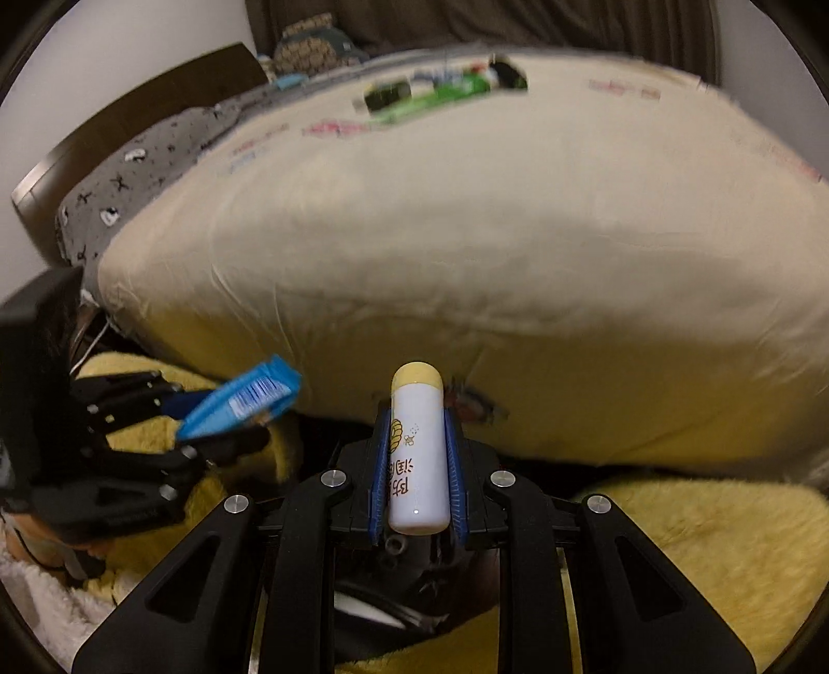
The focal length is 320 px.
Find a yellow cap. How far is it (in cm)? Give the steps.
Location: (417, 374)
Edge pixels: (393, 378), (439, 375)
Size in the image = √((439 − 393)² + (378 − 375)²) = 46 px
Actual size ≈ 1.8 cm
Distance = focal length × actual size / size in the image = 320 × 1.8 / 46 = 12.5 cm
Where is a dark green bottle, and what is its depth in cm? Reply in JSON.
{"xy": [386, 96], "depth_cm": 26.8}
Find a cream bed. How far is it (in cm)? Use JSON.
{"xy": [466, 233], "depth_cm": 14.2}
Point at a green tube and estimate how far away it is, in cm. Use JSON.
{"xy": [441, 96], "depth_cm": 25.1}
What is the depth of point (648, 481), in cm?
21.5
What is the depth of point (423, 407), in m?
0.11
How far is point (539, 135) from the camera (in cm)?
16.2
